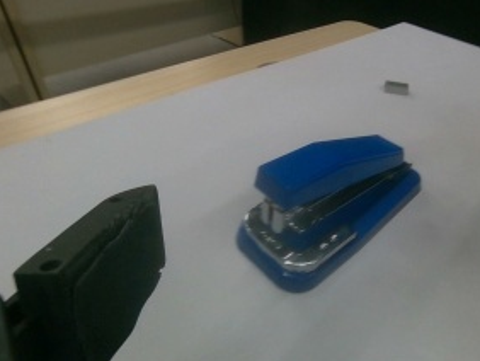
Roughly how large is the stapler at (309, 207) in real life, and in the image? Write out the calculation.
Physical size ≈ 11.3 cm
Edges: (252, 262), (382, 138)
Size in pixels = √((382 − 252)² + (262 − 138)²) = 180 px
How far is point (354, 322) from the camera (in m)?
0.18
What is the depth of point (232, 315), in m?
0.18
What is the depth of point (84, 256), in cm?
6.1
